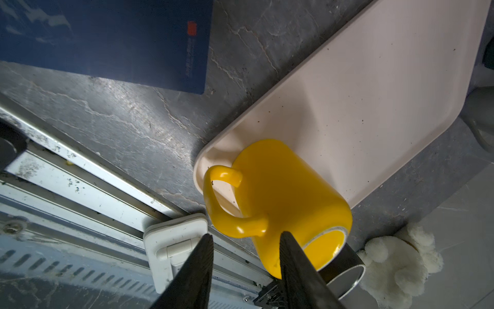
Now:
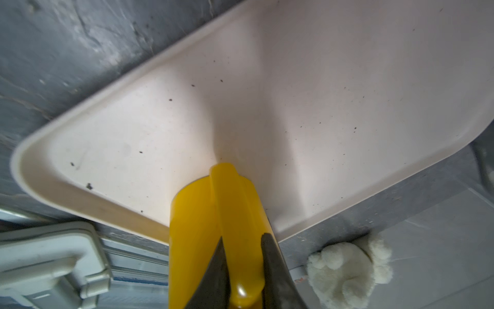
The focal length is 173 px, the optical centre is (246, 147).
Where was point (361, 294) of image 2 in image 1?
[414, 279]
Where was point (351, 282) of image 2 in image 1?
[402, 271]
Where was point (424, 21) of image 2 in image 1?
[384, 51]
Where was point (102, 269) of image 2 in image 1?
hidden
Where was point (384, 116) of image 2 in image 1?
[380, 109]
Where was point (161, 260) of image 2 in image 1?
[237, 255]
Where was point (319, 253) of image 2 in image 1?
[363, 250]
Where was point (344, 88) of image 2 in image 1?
[348, 96]
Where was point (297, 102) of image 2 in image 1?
[322, 110]
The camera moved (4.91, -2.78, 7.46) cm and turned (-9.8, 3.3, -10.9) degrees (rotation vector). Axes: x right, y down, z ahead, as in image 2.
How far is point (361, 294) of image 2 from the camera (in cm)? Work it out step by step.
Match in image 1: (414, 279)
Lens distortion: small, but non-square pixels can throw off triangulation
Depth ≈ 37.8 cm
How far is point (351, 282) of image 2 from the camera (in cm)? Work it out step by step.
Match in image 1: (402, 271)
Lens distortion: small, but non-square pixels can throw off triangulation
Depth ≈ 39.1 cm
